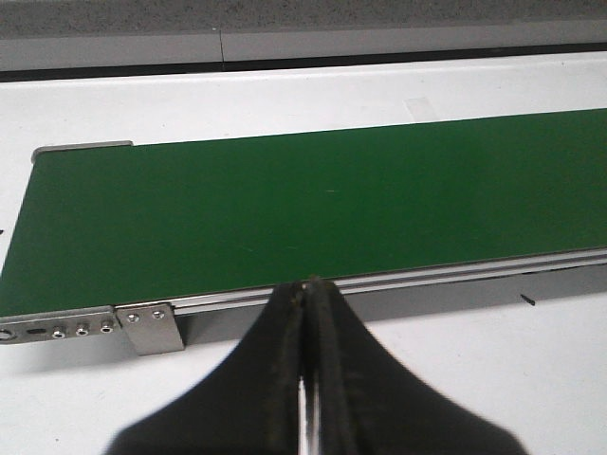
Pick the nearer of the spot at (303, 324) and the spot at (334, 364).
spot at (334, 364)

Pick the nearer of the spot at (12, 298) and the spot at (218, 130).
spot at (12, 298)

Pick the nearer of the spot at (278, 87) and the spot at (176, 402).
spot at (176, 402)

